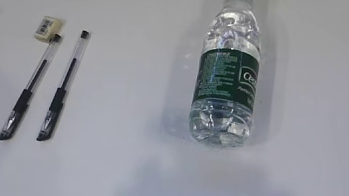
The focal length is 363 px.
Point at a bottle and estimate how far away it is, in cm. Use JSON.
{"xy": [227, 80], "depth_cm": 33.8}
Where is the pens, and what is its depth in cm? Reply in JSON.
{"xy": [29, 87], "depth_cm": 45.1}
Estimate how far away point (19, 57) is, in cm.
47.8
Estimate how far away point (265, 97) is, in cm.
38.6
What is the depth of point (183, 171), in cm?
37.9
